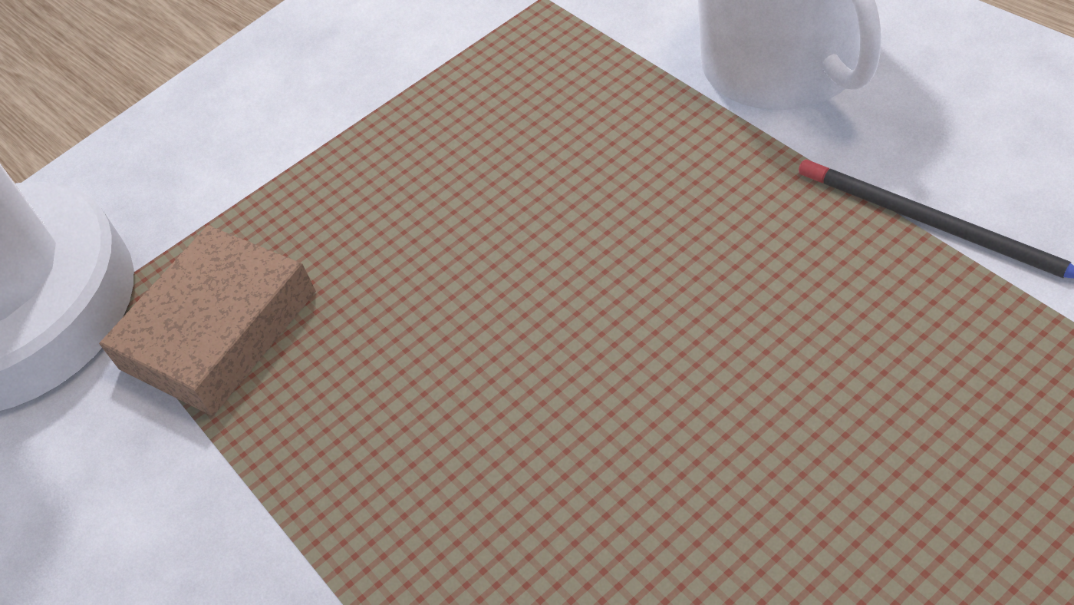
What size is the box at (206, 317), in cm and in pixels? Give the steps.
Physical span ≈ 8.8 cm
Opposite edges: (151, 385), (264, 248)
Span in the image = √((264 − 151)² + (385 − 248)²) = 178 px
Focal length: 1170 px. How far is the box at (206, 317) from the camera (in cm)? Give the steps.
Distance = focal length × physical span ÷ span in the image = 1170 × 8.8 ÷ 178 = 57.8 cm
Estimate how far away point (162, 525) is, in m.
0.532
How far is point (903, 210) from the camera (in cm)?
56.8
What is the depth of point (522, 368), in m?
0.554
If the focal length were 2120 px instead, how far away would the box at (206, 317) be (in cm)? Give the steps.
Distance = focal length × physical span ÷ span in the image = 2120 × 8.8 ÷ 178 = 104.8 cm
